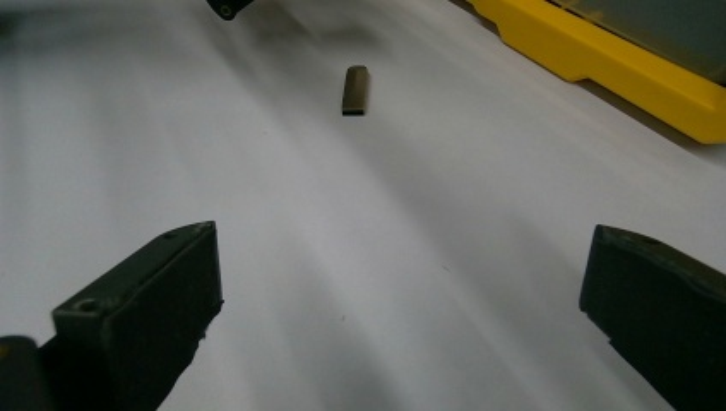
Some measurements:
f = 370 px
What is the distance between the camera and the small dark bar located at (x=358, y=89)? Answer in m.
about 0.205 m
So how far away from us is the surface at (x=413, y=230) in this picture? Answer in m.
about 0.157 m
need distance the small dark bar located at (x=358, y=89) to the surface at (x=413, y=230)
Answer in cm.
about 9.2 cm
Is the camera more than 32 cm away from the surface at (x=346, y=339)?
no
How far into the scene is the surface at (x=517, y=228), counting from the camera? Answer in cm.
about 15.3 cm
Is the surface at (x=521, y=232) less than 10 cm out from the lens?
no
